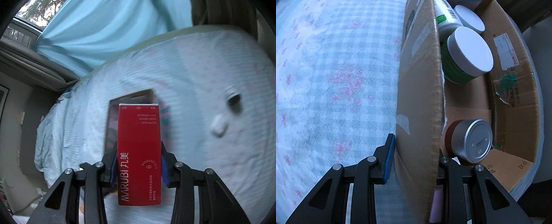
the depth at the white lid seen at 468,54? A rough figure will do. Don't use digits.
Eleven centimetres
Camera-to-cardboard box seen at 420,98 range? A rough figure will do. Don't use digits.
Seven centimetres
Would the green label seen at 441,19 be more than 6 centimetres from the camera in this shot?
Yes
how far away is the pale checked bedspread seen at 323,87 from the camera in this shot
A rough figure will do. Don't use digits.
Eleven centimetres
Please compare pixel 425,144 and pixel 357,104 and say which is nearer to the camera.
Pixel 425,144
distance from camera to pixel 382,135? A rough figure will do. Don't use digits.
Thirteen centimetres
Which is further into the scene, pixel 388,203 or pixel 424,67?
Pixel 388,203
camera to pixel 354,60 distance pls
A rough figure will do. Don't use digits.
Twelve centimetres
